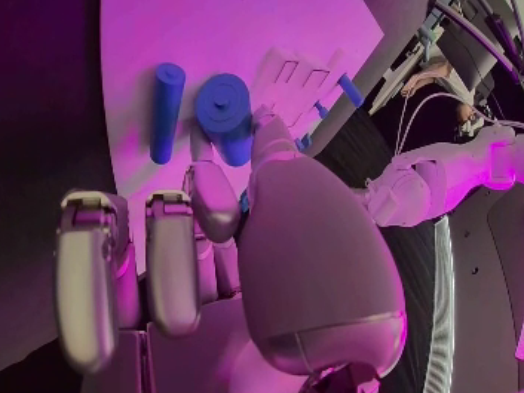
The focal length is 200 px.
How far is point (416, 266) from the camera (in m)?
1.529
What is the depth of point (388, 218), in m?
0.303
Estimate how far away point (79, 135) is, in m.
0.079
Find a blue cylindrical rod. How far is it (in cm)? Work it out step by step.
Pixel: (166, 111)
Edge pixels: (164, 164), (170, 65)
Size in pixels = sqrt((170 - 164)^2 + (164 - 65)^2) = 99 px
True size: about 4.8 cm
Depth = focal length * true size / size in pixels = 200 * 4.8 / 99 = 9.7 cm
